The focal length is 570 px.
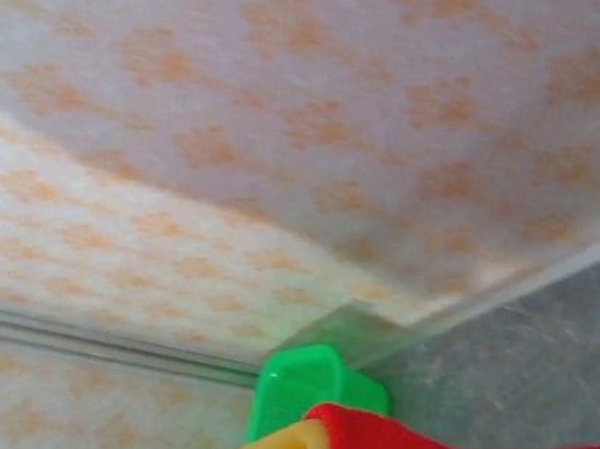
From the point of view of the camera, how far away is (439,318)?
2.217 ft

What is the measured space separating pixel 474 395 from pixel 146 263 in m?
0.385

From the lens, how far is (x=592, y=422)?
45.1 centimetres

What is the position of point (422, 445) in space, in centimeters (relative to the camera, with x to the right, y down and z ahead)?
(1.7, 3.1, 7.8)

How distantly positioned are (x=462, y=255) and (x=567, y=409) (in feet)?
0.566

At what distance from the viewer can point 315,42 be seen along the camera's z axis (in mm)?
359

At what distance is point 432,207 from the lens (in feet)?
1.647

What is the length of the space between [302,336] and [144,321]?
0.222 metres

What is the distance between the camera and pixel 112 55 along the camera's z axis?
15.16 inches

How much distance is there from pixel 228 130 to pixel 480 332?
35.5 centimetres

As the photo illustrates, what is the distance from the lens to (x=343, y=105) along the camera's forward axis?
1.325 ft

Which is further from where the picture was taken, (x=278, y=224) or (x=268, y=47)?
(x=278, y=224)

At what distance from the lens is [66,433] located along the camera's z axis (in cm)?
79.2

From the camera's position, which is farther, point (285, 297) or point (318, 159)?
point (285, 297)

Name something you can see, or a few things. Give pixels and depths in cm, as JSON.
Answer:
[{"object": "back wall", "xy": [375, 34], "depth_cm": 34.8}]

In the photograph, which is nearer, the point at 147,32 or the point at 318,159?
the point at 147,32

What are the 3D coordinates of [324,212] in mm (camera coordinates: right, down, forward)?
(23, -11, 525)

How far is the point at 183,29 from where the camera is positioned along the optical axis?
36.1 centimetres
